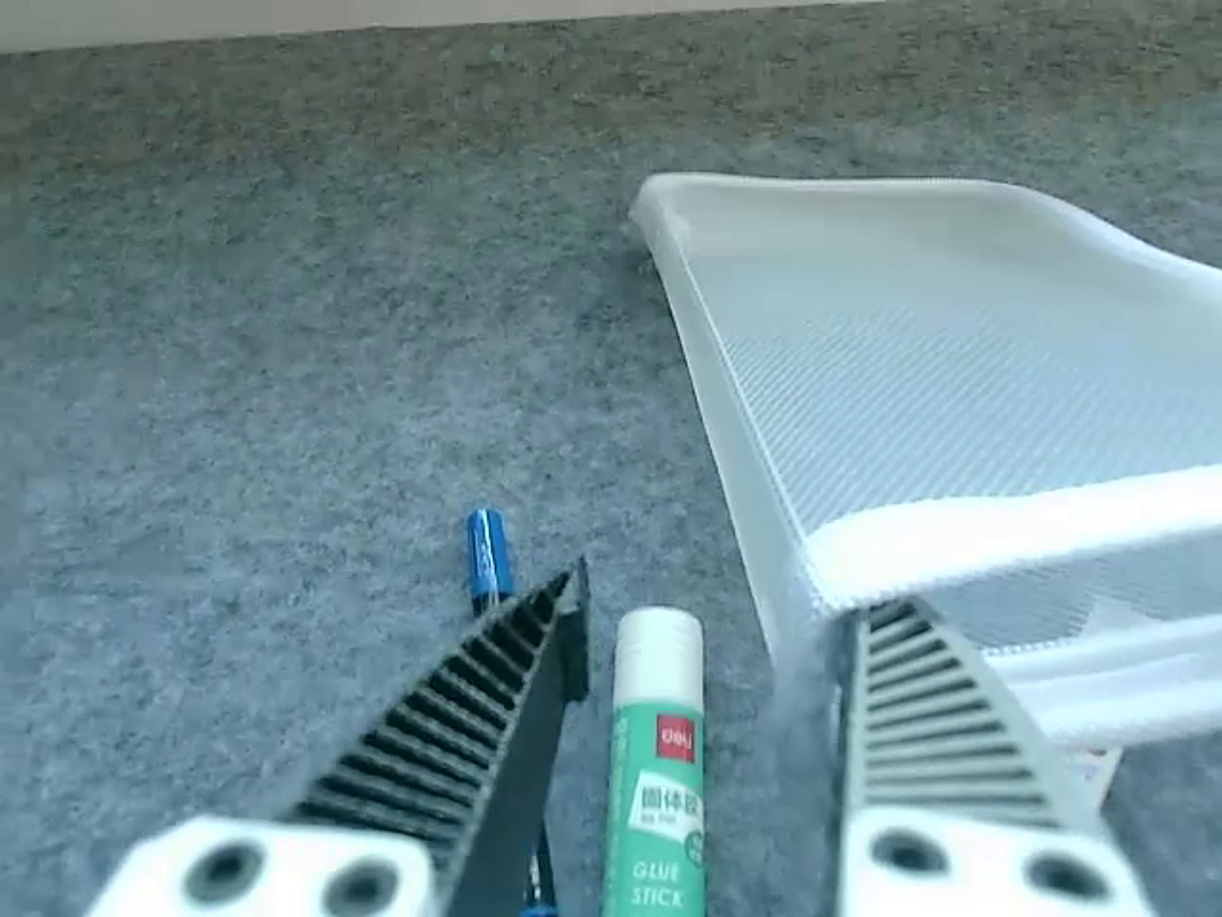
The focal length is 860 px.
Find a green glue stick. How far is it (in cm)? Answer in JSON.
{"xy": [653, 774], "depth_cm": 17.7}
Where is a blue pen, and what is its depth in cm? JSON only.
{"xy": [487, 554], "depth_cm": 23.0}
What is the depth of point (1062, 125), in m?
0.356
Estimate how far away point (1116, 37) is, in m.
0.398
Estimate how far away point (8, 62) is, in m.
0.424
